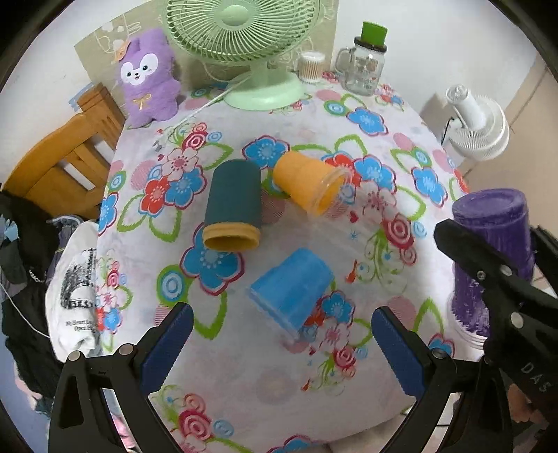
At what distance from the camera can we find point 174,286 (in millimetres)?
251

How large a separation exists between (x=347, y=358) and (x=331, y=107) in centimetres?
43.9

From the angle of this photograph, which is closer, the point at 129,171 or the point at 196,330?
the point at 196,330

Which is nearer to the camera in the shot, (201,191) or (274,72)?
(201,191)

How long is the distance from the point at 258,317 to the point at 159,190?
25.1 cm

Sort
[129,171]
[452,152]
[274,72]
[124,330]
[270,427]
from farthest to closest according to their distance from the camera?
[452,152], [274,72], [129,171], [124,330], [270,427]

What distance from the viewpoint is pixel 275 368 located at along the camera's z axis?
219 mm

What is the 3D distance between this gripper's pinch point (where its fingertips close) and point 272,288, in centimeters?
6.0

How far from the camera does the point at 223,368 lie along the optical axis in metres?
0.22

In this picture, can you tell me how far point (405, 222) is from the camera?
279 mm

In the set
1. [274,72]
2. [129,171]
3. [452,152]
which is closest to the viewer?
[129,171]

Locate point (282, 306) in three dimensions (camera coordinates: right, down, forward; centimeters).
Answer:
(0.2, 5.5, 18.1)

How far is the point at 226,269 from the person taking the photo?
0.849ft

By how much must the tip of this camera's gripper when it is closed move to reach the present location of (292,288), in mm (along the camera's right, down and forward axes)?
(10, 6, 60)

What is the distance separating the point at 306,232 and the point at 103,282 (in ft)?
1.06

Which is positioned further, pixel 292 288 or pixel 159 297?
pixel 159 297

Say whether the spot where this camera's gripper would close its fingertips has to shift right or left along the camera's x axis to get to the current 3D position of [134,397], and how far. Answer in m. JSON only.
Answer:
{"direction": "left", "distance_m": 0.046}

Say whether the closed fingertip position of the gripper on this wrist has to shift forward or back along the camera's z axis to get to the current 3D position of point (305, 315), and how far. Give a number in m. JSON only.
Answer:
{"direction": "forward", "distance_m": 0.064}

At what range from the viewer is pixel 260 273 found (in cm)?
25.7

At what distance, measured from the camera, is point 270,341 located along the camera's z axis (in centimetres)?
23.0

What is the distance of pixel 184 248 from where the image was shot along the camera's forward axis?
26.8cm

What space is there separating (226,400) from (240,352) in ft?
0.23

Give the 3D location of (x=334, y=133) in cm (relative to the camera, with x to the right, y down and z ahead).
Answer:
(9.5, -19.4, 33.7)

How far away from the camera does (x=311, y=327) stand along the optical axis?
0.24m

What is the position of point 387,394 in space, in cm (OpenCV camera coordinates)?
(13.9, 19.8, 20.0)

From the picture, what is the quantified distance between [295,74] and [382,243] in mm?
458

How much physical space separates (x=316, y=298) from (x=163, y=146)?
1.222 feet
